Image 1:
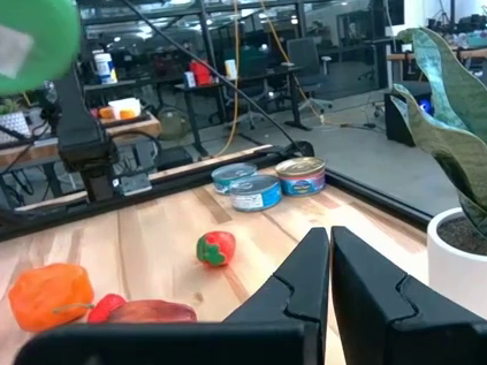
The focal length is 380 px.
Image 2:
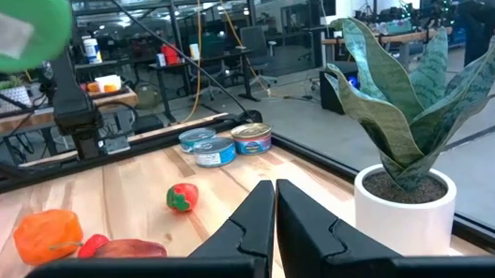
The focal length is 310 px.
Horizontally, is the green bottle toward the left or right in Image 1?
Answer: left
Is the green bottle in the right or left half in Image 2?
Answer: left
